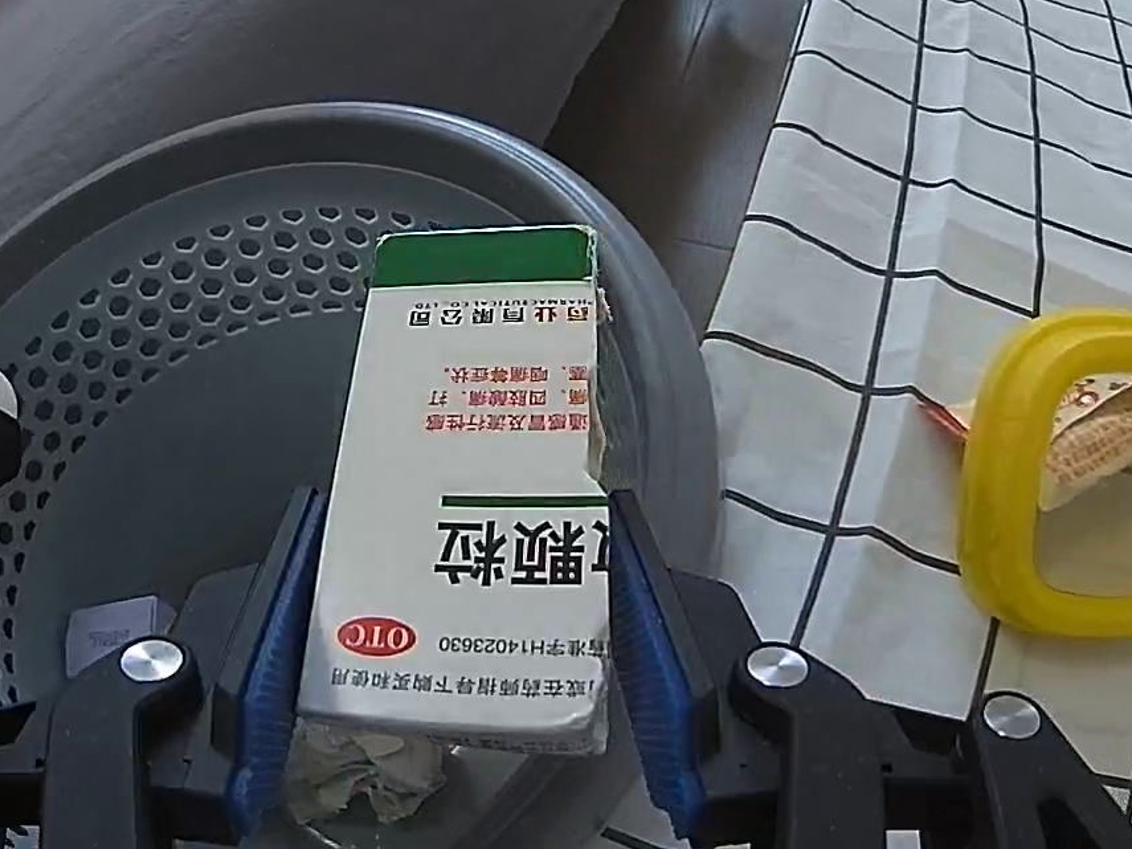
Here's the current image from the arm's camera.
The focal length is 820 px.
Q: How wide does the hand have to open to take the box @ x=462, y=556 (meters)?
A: Around 0.036 m across.
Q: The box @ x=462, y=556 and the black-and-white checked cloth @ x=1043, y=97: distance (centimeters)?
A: Looks like 26.7 cm.
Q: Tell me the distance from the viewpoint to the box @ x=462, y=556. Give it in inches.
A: I'd estimate 3.9 in.
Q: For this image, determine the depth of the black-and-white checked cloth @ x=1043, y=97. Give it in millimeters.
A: Close to 230 mm.
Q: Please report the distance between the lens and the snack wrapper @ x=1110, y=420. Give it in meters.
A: Its depth is about 0.131 m.
